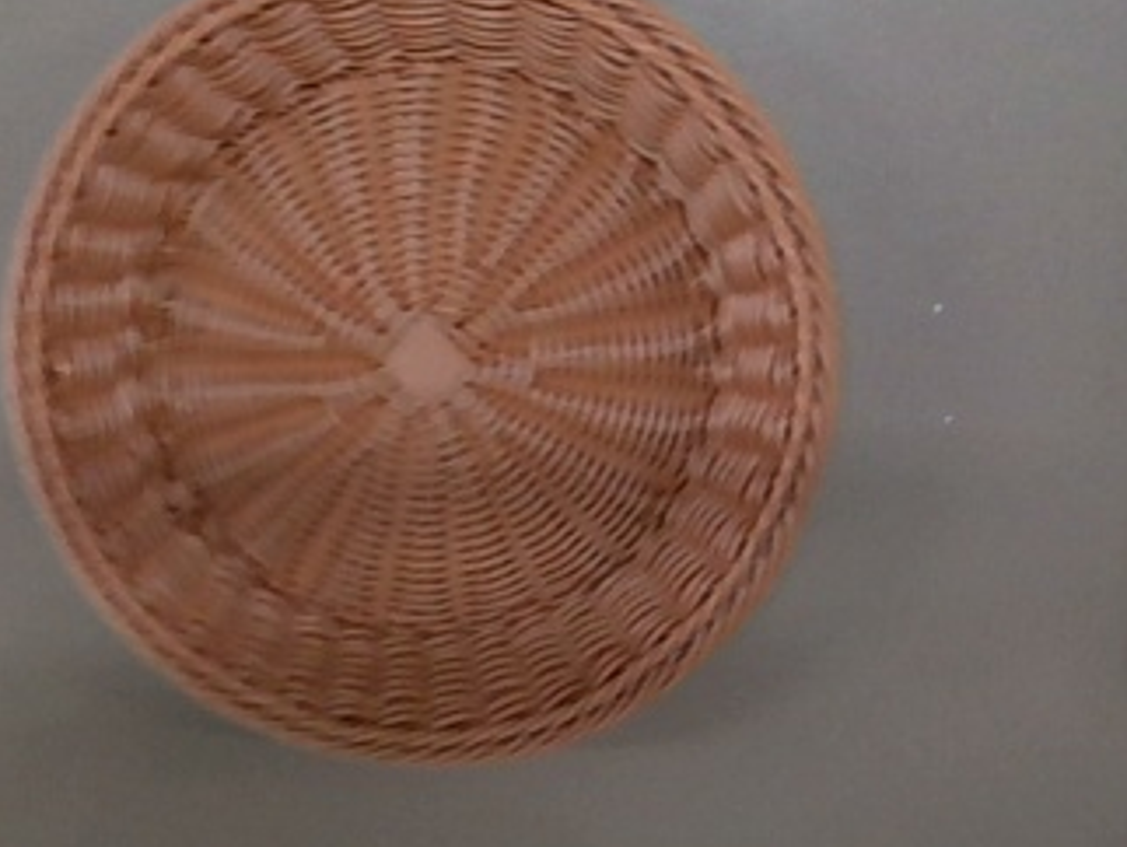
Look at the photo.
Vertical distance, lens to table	52.9 centimetres
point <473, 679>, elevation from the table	3.7 centimetres
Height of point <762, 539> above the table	5.9 centimetres
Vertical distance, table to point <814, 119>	0.0 centimetres
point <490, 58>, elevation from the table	1.7 centimetres
